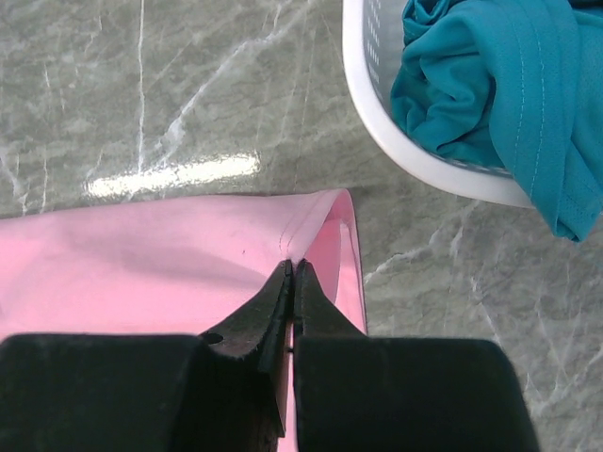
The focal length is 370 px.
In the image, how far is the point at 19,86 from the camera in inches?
10.87

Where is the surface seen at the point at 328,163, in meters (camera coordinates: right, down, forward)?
(0.014, -0.043, 0.261)

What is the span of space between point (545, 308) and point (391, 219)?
127 mm

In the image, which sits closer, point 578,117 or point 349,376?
point 349,376

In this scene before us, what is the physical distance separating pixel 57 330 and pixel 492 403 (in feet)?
1.182

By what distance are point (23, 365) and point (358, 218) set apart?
0.789 feet

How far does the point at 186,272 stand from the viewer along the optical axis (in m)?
0.271

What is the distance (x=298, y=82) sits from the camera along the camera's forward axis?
10.02 inches

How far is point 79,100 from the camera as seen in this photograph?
0.273m

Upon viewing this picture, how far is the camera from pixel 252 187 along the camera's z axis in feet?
0.882

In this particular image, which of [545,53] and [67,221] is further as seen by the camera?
[67,221]

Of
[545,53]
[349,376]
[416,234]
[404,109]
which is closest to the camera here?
[349,376]

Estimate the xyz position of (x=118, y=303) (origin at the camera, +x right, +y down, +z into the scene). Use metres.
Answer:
(-0.149, 0.062, 0.287)

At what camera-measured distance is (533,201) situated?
0.154m

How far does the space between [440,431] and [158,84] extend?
28.9cm

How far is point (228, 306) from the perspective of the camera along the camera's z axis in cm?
27.7

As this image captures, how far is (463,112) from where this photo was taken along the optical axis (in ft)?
0.641

